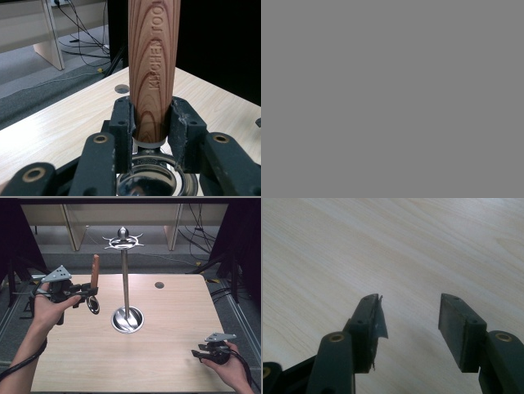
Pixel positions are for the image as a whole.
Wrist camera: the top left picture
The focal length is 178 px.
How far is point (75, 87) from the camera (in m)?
1.549
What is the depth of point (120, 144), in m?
0.078
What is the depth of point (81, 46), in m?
2.120
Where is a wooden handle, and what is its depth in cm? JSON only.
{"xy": [154, 69], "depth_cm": 8.8}
